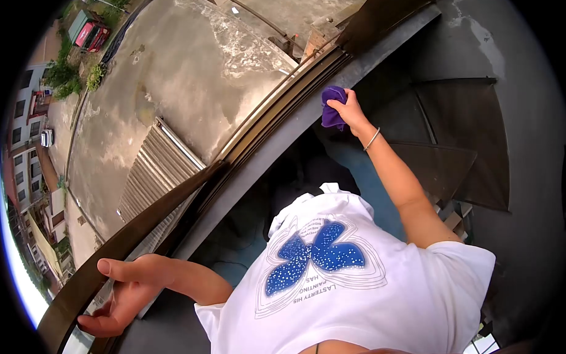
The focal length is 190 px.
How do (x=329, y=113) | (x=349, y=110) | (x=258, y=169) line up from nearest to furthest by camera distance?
(x=349, y=110), (x=329, y=113), (x=258, y=169)

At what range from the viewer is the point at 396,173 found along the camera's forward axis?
342 mm

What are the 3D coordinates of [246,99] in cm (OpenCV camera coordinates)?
(-89.1, -189.7, 431.7)

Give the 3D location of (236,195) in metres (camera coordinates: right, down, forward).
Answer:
(-0.166, 0.065, 0.660)

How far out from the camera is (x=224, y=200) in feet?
2.169

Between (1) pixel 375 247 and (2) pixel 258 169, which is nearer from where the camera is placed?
(1) pixel 375 247

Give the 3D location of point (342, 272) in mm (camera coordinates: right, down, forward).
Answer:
(70, 112, 196)

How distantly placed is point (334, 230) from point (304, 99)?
1.438 feet

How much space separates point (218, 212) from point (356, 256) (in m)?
0.575

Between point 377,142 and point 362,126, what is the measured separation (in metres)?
0.050

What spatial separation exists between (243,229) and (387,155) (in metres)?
1.220

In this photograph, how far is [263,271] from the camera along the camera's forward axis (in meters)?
0.266

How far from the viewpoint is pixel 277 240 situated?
0.334 meters

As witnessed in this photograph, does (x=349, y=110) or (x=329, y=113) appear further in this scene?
(x=329, y=113)

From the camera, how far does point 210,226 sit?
27.32 inches

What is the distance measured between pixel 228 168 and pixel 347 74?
0.517 metres

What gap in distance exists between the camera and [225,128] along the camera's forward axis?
4442mm

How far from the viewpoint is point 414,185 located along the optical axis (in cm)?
31.1

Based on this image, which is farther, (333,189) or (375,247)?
(333,189)

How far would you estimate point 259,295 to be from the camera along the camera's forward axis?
0.230 meters

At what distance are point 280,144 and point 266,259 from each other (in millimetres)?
406

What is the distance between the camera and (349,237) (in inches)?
9.57

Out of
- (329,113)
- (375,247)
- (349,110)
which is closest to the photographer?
(375,247)
